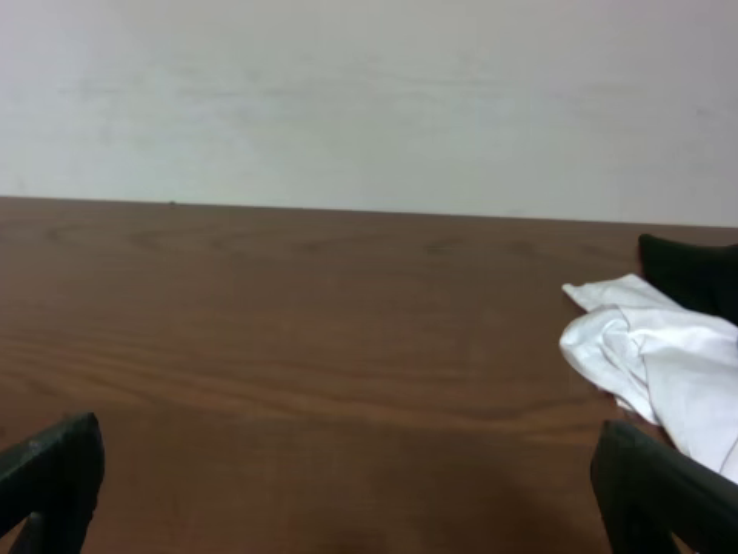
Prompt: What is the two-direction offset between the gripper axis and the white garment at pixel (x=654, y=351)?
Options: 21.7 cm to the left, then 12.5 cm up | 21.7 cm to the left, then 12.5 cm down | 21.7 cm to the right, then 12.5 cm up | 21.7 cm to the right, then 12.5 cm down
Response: 21.7 cm to the right, then 12.5 cm down

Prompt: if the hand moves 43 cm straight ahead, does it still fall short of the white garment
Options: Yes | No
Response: No

